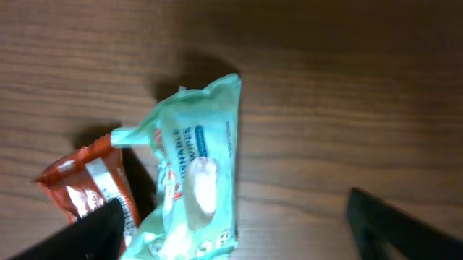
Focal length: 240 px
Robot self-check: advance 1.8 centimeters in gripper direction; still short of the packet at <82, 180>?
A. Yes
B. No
A
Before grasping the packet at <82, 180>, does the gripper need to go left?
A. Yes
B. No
A
